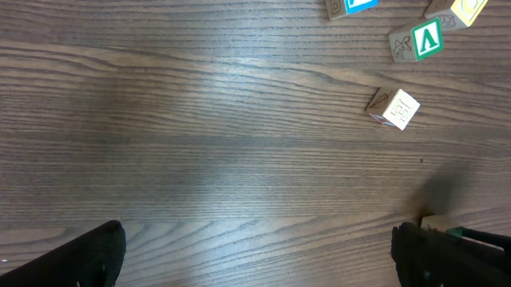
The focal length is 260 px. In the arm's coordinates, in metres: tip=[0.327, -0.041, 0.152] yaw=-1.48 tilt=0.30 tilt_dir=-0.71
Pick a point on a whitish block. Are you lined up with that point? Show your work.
Whitish block: at (416, 40)
Where the gripper would land: (219, 138)
Gap right in the image ~ 0.176 m
Gap up in the image ~ 0.090 m
Image right, in the arm's axes = (cos(yaw), sin(yaw)) = (cos(-1.48), sin(-1.48)) = (0.091, -0.996)
Image up, in the arm's axes = (-sin(yaw), cos(yaw)) = (0.996, 0.091)
Move = gap right * image right + gap up * image up = 0.176 * (0.091, -0.996) + 0.090 * (0.996, 0.091) = (0.106, -0.167) m
Target = tip + move = (0.327, -0.041) + (0.106, -0.167) = (0.433, -0.208) m
Distance to move = sqrt(0.106**2 + (-0.167)**2) = 0.198 m
Lined up (within 0.02 m)? 0.198 >= 0.02, so no
